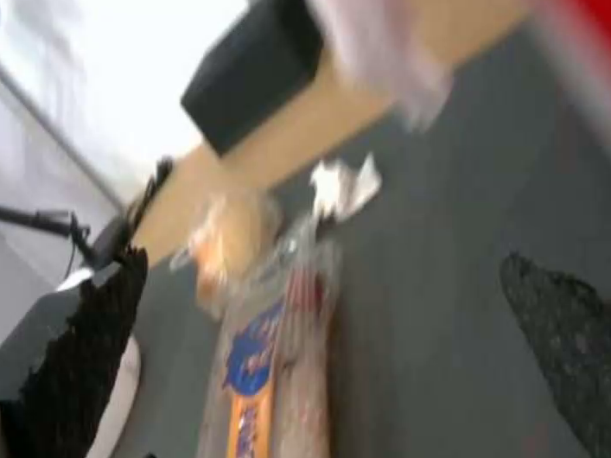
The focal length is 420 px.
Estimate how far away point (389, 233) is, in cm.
33.8
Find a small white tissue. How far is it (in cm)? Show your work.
Pixel: (345, 191)
Edges: (316, 193), (380, 183)
Size in pixels = √((380 − 316)² + (193 − 183)²) = 65 px
True size ≈ 5.8 cm
Depth = focal length × true size ÷ size in pixels = 420 × 5.8 ÷ 65 = 37.5 cm
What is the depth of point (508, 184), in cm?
28.5
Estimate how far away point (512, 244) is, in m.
0.260
